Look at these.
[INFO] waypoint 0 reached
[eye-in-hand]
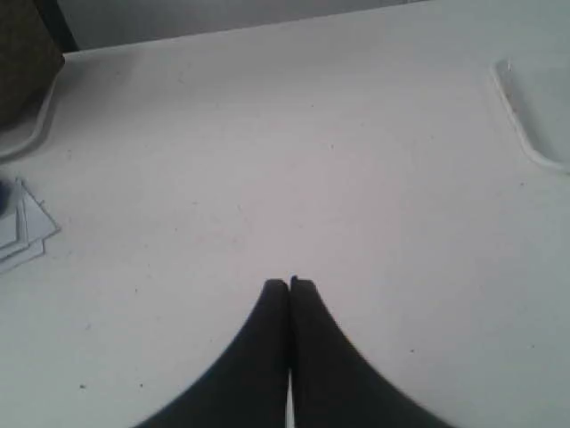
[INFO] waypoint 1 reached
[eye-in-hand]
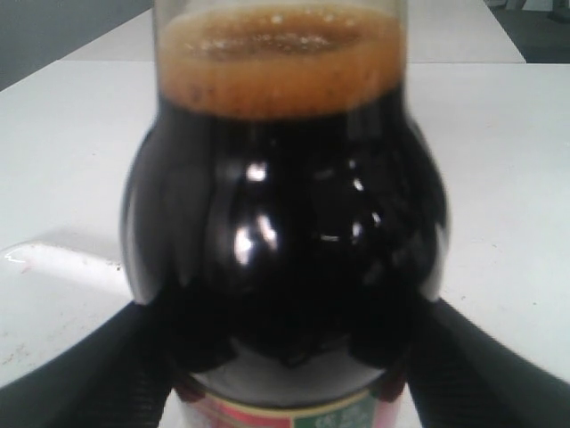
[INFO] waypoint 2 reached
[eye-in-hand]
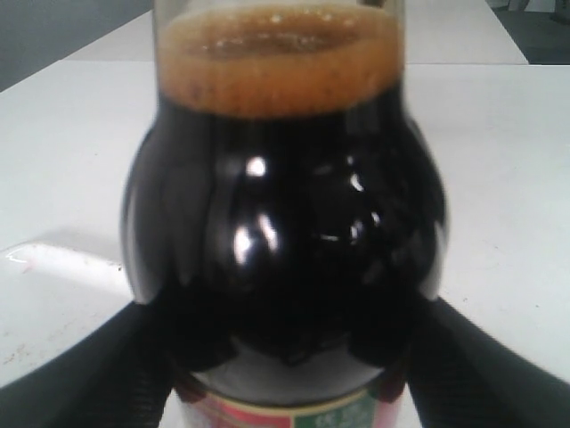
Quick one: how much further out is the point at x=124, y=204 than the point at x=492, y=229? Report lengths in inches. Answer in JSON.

{"answer_in": 2.3}

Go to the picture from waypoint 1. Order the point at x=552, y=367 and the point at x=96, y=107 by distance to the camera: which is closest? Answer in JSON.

{"answer": "point at x=552, y=367"}

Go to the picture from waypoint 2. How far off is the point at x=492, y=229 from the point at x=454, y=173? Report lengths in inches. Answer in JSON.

{"answer_in": 2.9}

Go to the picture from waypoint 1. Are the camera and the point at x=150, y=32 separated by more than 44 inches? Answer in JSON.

{"answer": false}

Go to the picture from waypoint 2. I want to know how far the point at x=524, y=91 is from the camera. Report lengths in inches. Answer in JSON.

{"answer_in": 18.9}

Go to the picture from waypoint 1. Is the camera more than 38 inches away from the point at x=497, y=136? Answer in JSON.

{"answer": false}

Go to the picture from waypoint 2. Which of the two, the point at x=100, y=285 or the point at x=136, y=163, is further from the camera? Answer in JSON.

{"answer": "point at x=136, y=163"}

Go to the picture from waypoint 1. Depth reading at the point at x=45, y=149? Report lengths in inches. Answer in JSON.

{"answer_in": 17.7}

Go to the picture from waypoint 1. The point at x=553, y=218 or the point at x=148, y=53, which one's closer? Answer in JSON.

{"answer": "point at x=553, y=218"}

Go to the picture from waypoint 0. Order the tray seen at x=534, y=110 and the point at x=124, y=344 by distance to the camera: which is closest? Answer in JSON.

{"answer": "point at x=124, y=344"}

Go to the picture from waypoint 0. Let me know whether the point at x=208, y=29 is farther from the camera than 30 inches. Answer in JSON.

{"answer": true}

